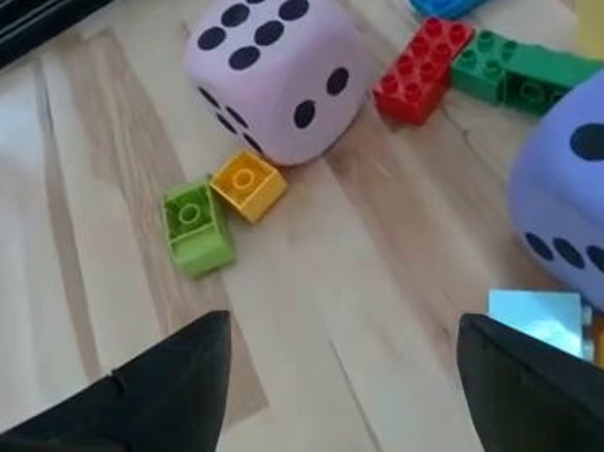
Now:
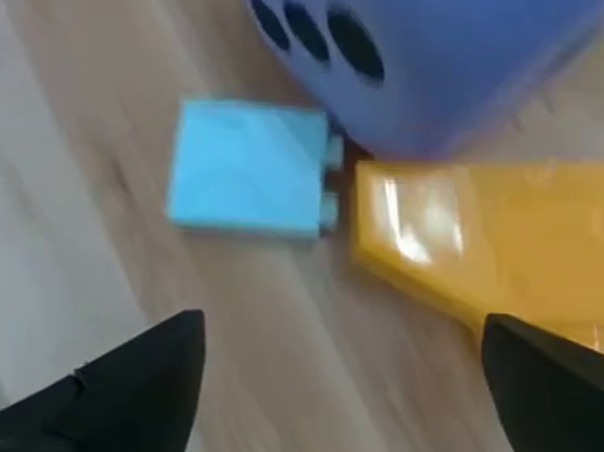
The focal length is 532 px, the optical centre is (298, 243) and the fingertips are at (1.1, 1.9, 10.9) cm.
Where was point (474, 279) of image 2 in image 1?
out of view
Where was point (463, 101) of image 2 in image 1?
out of view
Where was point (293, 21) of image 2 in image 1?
[560, 248]
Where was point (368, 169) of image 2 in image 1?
out of view
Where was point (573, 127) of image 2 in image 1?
out of view
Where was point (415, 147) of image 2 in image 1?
out of view
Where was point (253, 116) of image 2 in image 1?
[533, 298]
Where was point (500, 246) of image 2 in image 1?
out of view
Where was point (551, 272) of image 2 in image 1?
out of view
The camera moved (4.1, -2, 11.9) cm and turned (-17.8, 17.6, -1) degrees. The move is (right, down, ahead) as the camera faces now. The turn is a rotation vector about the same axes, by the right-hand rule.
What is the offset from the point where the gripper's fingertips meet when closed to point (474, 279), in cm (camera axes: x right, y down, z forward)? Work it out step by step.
In image 1: out of view, so can't triangulate
Depth by eye ≈ 11.6 cm
Right of the camera = (x - centre x) * depth / focal length = (474 - 298) * 11.6 / 532 = 3.8 cm
Down from the camera = (y - centre y) * depth / focal length = (279 - 243) * 11.6 / 532 = 0.8 cm
Offset = (right, down, depth) - fingertips = (3.8, 0.8, 11.6) - (1.1, 1.9, 10.9) = (2.7, -1.1, 0.7) cm
Is that point where the fingertips would close? maybe
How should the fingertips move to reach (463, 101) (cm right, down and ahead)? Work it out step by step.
In image 1: out of view, so can't triangulate
Depth by eye ≈ 9.6 cm
Right of the camera = (x - centre x) * depth / focal length = (463 - 298) * 9.6 / 532 = 3.0 cm
Down from the camera = (y - centre y) * depth / focal length = (101 - 243) * 9.6 / 532 = -2.6 cm
Offset = (right, down, depth) - fingertips = (3.0, -2.6, 9.6) - (1.1, 1.9, 10.9) = (1.9, -4.5, -1.3) cm
Is that point where the fingertips would close? no
